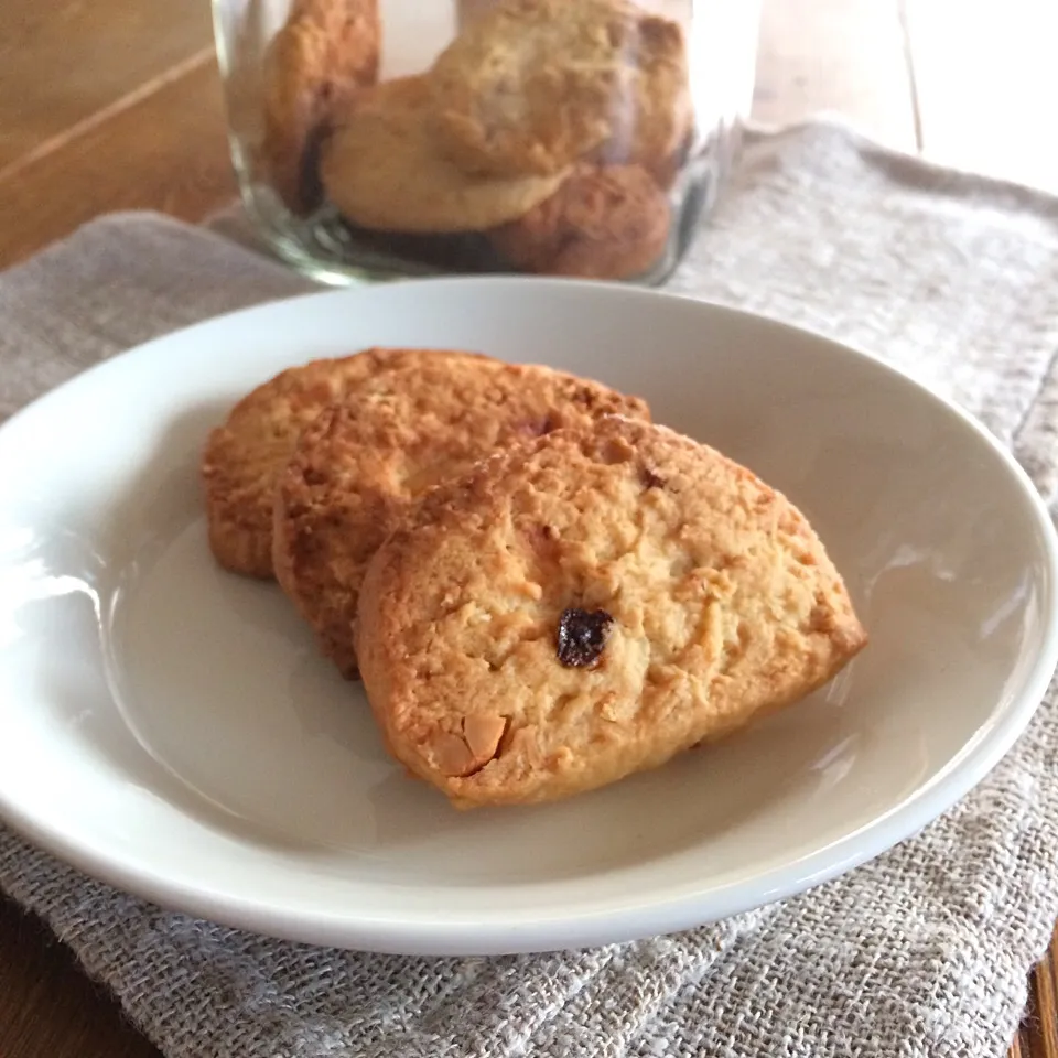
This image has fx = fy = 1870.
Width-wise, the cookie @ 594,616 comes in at 6.3cm.
